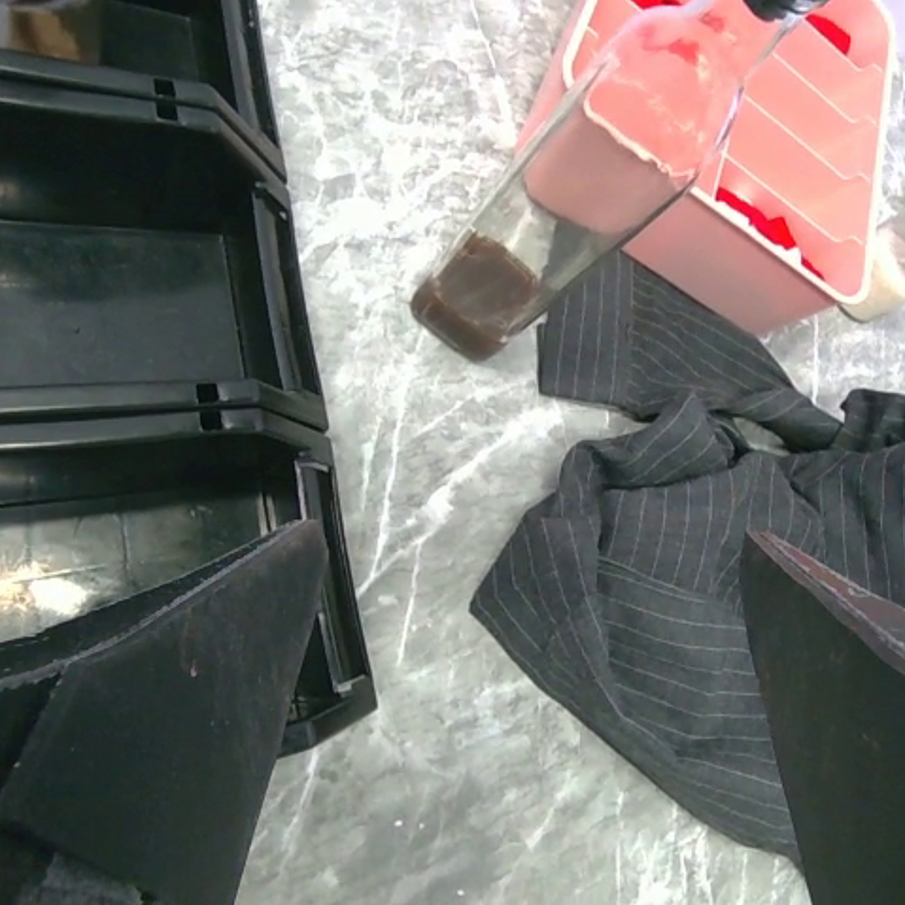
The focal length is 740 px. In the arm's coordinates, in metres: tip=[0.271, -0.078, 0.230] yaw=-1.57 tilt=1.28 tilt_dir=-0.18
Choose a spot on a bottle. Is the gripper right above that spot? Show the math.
Bottle: pixel (590, 178)
Spot straight below the gripper: (303, 637)
Error right in the picture ≈ 0.049 m
Error up in the picture ≈ 0.152 m
Picture right, in the arm's axes = (cos(yaw), sin(yaw)) = (cos(-1.57), sin(-1.57)) = (0.001, -1.000)
Picture up, in the arm's axes = (-sin(yaw), cos(yaw)) = (1.000, 0.001)
Move = error right × picture right + error up × picture up = 0.049 × (0.001, -1.000) + 0.152 × (1.000, 0.001) = (0.152, -0.049) m
Target = tip + move = (0.271, -0.078) + (0.152, -0.049) = (0.423, -0.127) m
Length of the move = √(0.152² + (-0.049)²) = 0.160 m
Lined up (within 0.02 m)? 0.160 ≥ 0.02, so no
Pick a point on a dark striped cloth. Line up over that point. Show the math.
Dark striped cloth: pixel (611, 592)
Spot straight below the gripper: (303, 637)
Error right in the picture ≈ 0.134 m
Error up in the picture ≈ 0.026 m
Picture right, in the arm's axes = (cos(yaw), sin(yaw)) = (cos(-1.57), sin(-1.57)) = (0.001, -1.000)
Picture up, in the arm's axes = (-sin(yaw), cos(yaw)) = (1.000, 0.001)
Move = error right × picture right + error up × picture up = 0.134 × (0.001, -1.000) + 0.026 × (1.000, 0.001) = (0.026, -0.134) m
Target = tip + move = (0.271, -0.078) + (0.026, -0.134) = (0.297, -0.212) m
Length of the move = √(0.026² + (-0.134)²) = 0.136 m
Lined up to begin with (within 0.02 m)? 0.136 ≥ 0.02, so no
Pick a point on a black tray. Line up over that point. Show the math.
Black tray: pixel (82, 512)
Spot straight below the gripper: (303, 637)
Error right in the picture ≈ -0.093 m
Error up in the picture ≈ 0.042 m
Picture right, in the arm's axes = (cos(yaw), sin(yaw)) = (cos(-1.57), sin(-1.57)) = (0.001, -1.000)
Picture up, in the arm's axes = (-sin(yaw), cos(yaw)) = (1.000, 0.001)
Move = error right × picture right + error up × picture up = -0.093 × (0.001, -1.000) + 0.042 × (1.000, 0.001) = (0.042, 0.093) m
Target = tip + move = (0.271, -0.078) + (0.042, 0.093) = (0.313, 0.015) m
Length of the move = √(0.042² + 0.093²) = 0.102 m
Lined up to begin with (within 0.02 m)? 0.102 ≥ 0.02, so no
